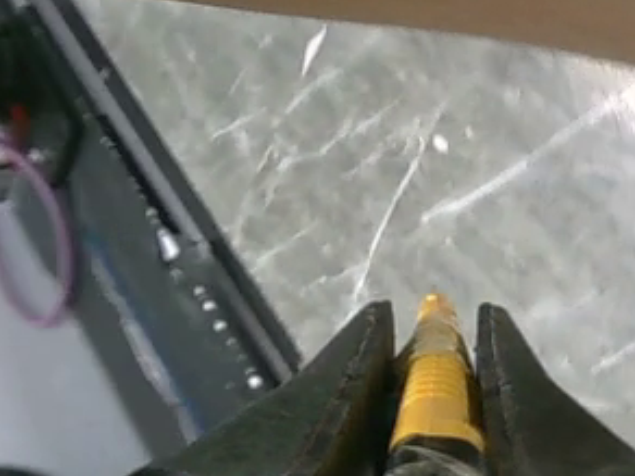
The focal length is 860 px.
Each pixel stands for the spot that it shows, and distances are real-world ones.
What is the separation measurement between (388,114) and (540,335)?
0.11 meters

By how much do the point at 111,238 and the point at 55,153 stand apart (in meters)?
0.08

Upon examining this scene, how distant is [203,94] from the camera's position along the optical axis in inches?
17.99

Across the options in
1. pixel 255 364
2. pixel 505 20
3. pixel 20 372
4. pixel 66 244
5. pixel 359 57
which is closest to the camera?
pixel 505 20

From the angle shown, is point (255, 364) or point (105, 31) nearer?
point (255, 364)

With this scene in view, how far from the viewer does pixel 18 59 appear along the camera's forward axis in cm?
60.6

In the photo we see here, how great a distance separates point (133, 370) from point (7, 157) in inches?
7.50

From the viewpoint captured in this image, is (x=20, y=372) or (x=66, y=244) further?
(x=20, y=372)

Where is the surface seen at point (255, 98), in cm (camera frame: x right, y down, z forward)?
(-2.9, -6.7, 42.3)

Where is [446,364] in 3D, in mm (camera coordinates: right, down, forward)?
(18, 18, 118)

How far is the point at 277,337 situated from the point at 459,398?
1.068 ft

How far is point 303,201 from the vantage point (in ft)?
1.32

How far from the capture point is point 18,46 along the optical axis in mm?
609

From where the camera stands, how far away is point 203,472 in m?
0.08

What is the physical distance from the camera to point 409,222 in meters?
0.35

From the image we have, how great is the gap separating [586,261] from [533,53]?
76mm

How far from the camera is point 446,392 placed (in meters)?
0.11

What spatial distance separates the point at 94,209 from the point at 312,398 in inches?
18.70

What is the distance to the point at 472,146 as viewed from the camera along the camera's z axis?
0.32 metres

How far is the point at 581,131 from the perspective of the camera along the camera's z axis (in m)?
0.28

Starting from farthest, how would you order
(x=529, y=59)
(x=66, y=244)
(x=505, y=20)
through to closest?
1. (x=66, y=244)
2. (x=529, y=59)
3. (x=505, y=20)

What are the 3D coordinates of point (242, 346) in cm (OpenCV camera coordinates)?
(-3.7, 5.5, 45.0)

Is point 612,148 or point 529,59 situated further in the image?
point 529,59
